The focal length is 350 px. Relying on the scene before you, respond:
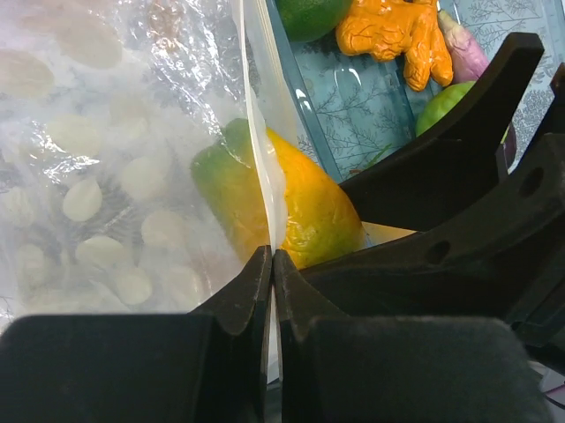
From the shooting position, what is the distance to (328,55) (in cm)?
31.3

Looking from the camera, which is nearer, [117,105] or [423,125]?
[117,105]

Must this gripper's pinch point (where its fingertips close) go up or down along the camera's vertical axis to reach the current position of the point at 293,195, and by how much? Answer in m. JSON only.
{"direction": "up", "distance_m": 0.027}

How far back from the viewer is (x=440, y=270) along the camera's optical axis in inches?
4.23

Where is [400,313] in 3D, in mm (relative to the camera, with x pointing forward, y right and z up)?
(138, 50, -40)

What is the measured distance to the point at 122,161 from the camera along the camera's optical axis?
275 millimetres

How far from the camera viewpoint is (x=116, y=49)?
0.899 ft

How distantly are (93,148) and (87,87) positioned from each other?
4.8 centimetres

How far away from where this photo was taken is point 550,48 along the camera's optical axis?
0.394m

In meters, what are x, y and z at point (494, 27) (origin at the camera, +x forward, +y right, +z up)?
(0.366, 0.235, 0.201)

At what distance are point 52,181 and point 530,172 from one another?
11.59 inches

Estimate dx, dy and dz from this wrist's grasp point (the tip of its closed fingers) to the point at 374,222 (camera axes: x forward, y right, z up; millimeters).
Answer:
(50, 59, 13)

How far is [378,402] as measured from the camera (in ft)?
0.096

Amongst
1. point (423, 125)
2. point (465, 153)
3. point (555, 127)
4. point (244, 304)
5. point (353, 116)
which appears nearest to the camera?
point (244, 304)

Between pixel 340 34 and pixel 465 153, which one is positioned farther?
pixel 340 34

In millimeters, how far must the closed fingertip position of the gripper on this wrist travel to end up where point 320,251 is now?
23

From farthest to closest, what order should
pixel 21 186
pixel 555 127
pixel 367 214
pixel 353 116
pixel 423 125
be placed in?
1. pixel 353 116
2. pixel 423 125
3. pixel 21 186
4. pixel 367 214
5. pixel 555 127

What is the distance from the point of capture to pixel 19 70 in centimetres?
24.7

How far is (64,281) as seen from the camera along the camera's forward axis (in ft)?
0.914

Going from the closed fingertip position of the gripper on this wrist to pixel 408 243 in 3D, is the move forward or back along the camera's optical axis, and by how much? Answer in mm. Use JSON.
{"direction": "back", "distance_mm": 30}

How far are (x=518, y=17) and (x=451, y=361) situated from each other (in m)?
0.483

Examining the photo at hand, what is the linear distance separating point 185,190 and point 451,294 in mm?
226

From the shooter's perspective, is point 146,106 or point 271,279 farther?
point 146,106

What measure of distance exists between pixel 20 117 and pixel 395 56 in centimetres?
30.2

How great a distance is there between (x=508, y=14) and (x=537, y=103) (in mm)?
107

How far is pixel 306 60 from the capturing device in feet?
1.008

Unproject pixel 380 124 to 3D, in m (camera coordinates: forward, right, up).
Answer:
(0.340, 0.103, 0.089)
